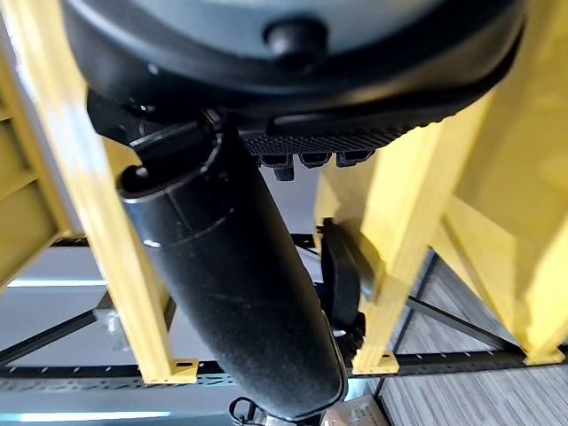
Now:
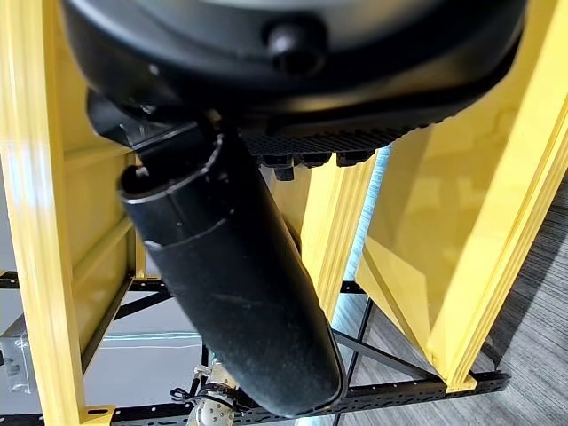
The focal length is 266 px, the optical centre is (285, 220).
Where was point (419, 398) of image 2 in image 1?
[494, 368]
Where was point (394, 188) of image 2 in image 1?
[483, 130]
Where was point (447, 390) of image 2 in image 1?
[528, 362]
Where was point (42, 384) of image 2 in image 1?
[134, 342]
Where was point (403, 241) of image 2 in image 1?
[486, 195]
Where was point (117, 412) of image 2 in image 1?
[201, 364]
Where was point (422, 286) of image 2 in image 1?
[511, 250]
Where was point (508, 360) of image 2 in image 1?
out of view
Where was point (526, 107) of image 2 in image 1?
out of view
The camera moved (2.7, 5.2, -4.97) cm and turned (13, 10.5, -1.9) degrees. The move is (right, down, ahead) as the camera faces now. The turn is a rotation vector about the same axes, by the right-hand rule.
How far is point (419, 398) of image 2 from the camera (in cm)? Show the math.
In image 1: (494, 368)
Lens distortion: small
Corrected for the turn = (494, 368) rotated by (-13, -10.5, 1.9) degrees = (444, 440)
Parallax in y = 440 - 398 = 42 px
Pixels from centre = 440 - 220 = 220 px
Depth = (focal length × move down - pixels from centre × move ahead) / parallax = (266 × 5.2 - 220 × (-4.97)) / 42 = (1383.2 - (-1093.4)) / 42 = 2476.6 / 42 = 59.0 cm
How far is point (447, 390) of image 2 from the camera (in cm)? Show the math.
In image 1: (528, 362)
Lens distortion: small
Corrected for the turn = (528, 362) rotated by (-13, -10.5, 1.9) degrees = (473, 430)
Parallax in y = 430 - 390 = 40 px
Pixels from centre = 430 - 220 = 210 px
Depth = (focal length × move down - pixels from centre × move ahead) / parallax = (266 × 5.2 - 210 × (-4.97)) / 40 = (1383.2 - (-1043.7)) / 40 = 2426.9 / 40 = 60.7 cm
